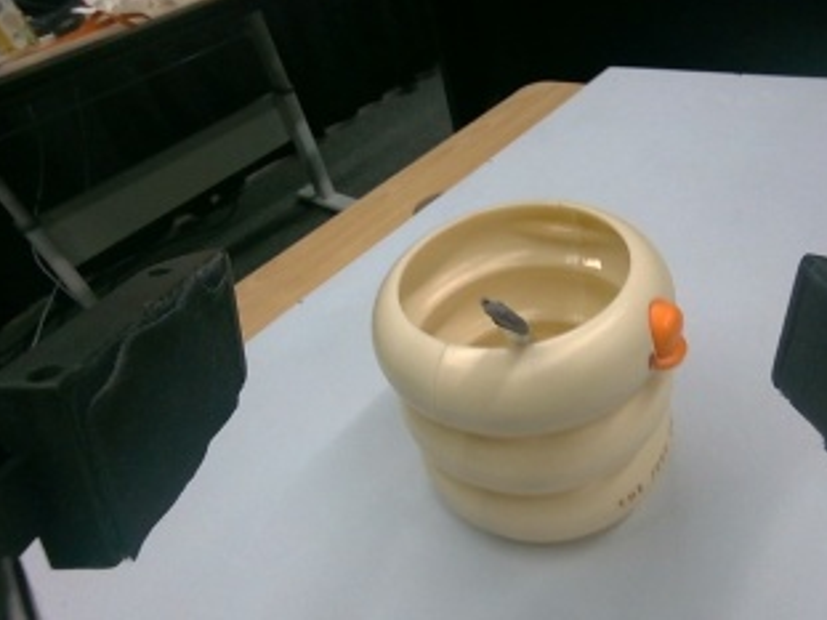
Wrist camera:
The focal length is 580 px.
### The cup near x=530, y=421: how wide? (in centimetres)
9.9 cm

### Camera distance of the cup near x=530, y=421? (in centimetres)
16.9 cm

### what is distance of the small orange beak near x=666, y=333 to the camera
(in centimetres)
17.0 cm

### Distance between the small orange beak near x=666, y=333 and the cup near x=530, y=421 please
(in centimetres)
4.8 cm

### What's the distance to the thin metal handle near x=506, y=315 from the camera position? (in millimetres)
151 mm

